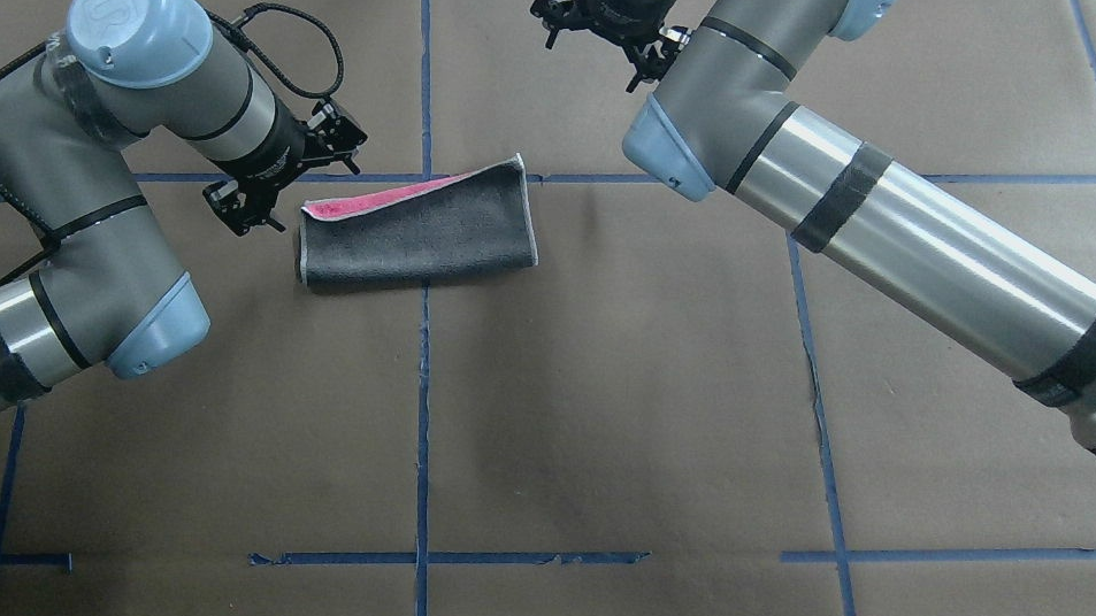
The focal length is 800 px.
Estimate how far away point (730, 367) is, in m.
0.825
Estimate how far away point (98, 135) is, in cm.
53.4
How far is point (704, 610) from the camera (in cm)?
74.1
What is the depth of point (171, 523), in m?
0.763
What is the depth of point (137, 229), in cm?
54.5
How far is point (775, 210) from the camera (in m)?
0.548
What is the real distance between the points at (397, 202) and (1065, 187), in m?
0.746
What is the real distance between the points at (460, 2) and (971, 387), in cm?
70.4
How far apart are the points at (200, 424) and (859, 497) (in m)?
0.649
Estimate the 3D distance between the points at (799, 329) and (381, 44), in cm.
57.1
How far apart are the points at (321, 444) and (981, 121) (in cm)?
82.9
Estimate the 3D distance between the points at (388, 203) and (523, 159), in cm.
16.1
